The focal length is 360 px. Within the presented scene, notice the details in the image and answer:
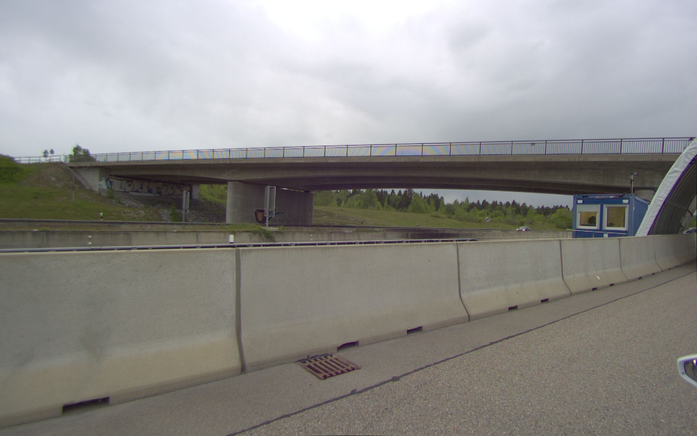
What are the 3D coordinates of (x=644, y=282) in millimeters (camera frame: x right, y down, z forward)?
(7796, 1567, 9480)

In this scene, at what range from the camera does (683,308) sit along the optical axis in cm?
646

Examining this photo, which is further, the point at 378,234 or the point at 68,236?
the point at 378,234

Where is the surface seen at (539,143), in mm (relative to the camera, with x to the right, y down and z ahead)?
(15398, -6055, 29130)

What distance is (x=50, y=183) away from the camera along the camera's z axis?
48.4m

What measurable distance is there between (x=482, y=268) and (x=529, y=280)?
1.56 metres

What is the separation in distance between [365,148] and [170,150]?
2654 cm

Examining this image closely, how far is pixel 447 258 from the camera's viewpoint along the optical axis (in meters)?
5.48

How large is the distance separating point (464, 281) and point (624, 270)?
7098mm

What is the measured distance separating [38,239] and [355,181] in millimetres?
30858

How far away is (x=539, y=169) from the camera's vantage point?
3079 centimetres

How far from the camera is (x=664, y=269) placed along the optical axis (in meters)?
12.2

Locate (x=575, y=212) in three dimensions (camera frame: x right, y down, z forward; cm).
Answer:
(1161, -42, 1847)

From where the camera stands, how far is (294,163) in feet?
127

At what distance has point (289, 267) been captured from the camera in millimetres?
3956

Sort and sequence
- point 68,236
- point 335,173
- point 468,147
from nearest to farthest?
point 68,236
point 468,147
point 335,173

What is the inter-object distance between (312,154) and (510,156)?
18.9m

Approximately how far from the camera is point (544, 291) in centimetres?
701

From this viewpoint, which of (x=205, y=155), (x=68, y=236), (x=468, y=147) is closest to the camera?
(x=68, y=236)

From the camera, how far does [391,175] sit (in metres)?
36.4

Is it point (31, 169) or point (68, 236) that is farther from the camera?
point (31, 169)

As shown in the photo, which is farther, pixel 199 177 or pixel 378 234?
pixel 199 177

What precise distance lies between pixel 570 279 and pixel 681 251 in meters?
12.3
